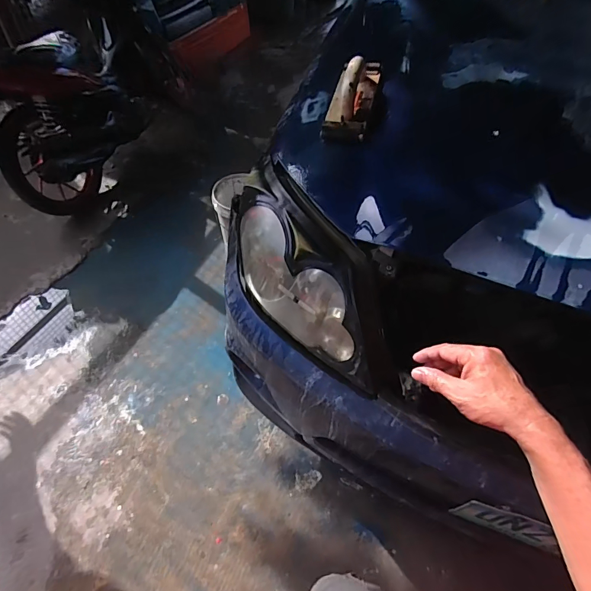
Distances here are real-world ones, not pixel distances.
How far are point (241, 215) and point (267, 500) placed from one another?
3.623 feet

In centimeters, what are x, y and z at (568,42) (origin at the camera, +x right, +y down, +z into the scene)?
(63.8, -59.2, 90.1)

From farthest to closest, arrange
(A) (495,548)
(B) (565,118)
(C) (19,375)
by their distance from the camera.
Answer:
1. (C) (19,375)
2. (A) (495,548)
3. (B) (565,118)

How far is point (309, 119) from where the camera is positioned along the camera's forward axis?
0.816m

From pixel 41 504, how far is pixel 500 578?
157.2cm

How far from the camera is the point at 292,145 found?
0.785 meters

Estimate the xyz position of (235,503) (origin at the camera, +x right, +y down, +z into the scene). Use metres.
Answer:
(-0.223, 0.770, 1.429)

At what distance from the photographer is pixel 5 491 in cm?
142.4

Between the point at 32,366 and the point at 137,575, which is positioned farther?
the point at 32,366

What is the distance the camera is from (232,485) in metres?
1.470

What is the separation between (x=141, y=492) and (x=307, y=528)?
24.62 inches

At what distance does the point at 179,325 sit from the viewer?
6.399 feet

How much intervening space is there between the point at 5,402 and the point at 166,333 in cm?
71.8

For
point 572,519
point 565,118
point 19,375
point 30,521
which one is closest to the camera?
point 572,519

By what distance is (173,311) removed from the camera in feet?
6.616

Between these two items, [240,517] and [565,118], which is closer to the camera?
[565,118]

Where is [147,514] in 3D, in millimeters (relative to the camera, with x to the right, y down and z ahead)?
(-538, 795, 1396)

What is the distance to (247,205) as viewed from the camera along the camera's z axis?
0.847 metres

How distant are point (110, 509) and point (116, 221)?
5.936 feet

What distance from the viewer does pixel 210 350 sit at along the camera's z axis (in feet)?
6.083

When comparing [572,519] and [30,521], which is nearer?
[572,519]

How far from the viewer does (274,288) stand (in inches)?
31.39

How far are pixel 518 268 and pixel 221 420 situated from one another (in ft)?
4.448
